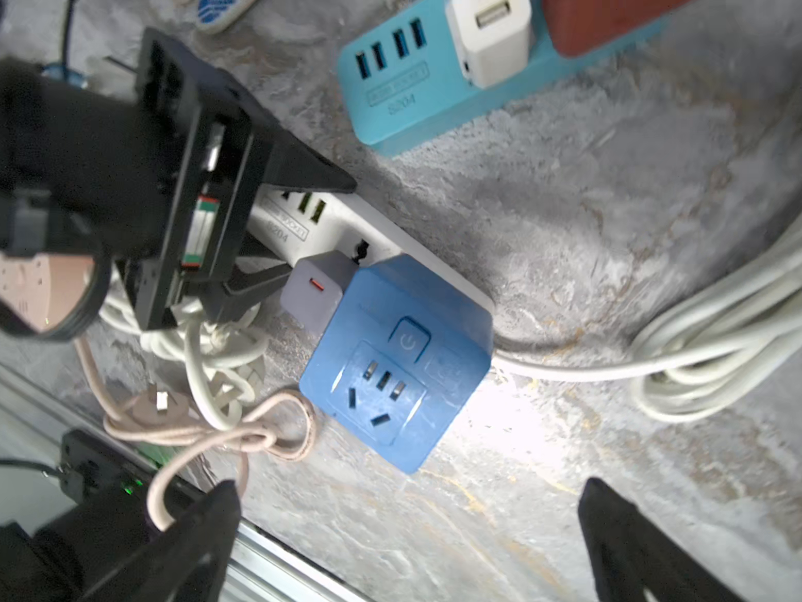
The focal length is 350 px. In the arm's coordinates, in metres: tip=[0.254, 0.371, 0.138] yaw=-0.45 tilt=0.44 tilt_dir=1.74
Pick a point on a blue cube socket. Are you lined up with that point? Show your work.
Blue cube socket: pixel (399, 364)
Where the gripper would land: (445, 432)
Gap right in the picture ≈ -0.017 m
Gap up in the picture ≈ 0.024 m
Picture right, in the arm's axes = (cos(yaw), sin(yaw)) = (cos(-0.45), sin(-0.45)) = (0.900, -0.435)
Picture up, in the arm's axes = (-sin(yaw), cos(yaw)) = (0.435, 0.900)
Move = gap right * picture right + gap up * picture up = -0.017 * (0.900, -0.435) + 0.024 * (0.435, 0.900) = (-0.005, 0.029) m
Target = tip + move = (0.254, 0.371) + (-0.005, 0.029) = (0.249, 0.400) m
Distance to move = sqrt((-0.005)^2 + 0.029^2) = 0.029 m
Lined up (within 0.02 m)? 0.029 >= 0.02, so no
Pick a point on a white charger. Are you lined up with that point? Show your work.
White charger: pixel (488, 24)
Where the gripper would land: (445, 432)
Gap right in the picture ≈ 0.013 m
Gap up in the picture ≈ 0.142 m
Picture right, in the arm's axes = (cos(yaw), sin(yaw)) = (cos(-0.45), sin(-0.45)) = (0.900, -0.435)
Picture up, in the arm's axes = (-sin(yaw), cos(yaw)) = (0.435, 0.900)
Move = gap right * picture right + gap up * picture up = 0.013 * (0.900, -0.435) + 0.142 * (0.435, 0.900) = (0.073, 0.122) m
Target = tip + move = (0.254, 0.371) + (0.073, 0.122) = (0.327, 0.493) m
Distance to move = sqrt(0.073^2 + 0.122^2) = 0.142 m
Lined up (within 0.02 m)? 0.142 >= 0.02, so no
